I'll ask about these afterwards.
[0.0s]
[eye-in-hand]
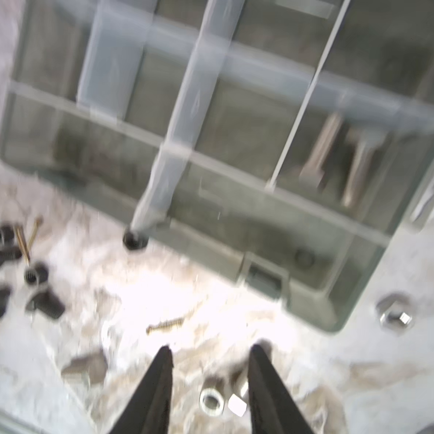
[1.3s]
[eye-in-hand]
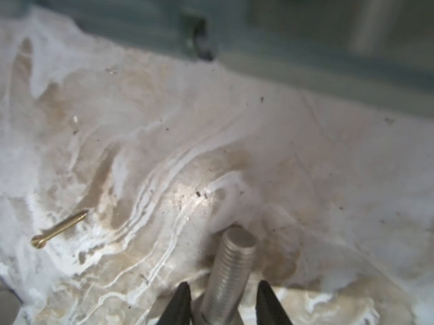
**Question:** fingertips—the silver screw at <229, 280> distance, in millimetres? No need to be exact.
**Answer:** 14 mm.

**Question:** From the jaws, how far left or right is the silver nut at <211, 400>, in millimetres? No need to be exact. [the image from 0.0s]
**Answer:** 2 mm to the right.

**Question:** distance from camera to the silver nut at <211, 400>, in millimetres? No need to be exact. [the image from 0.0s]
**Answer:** 236 mm.

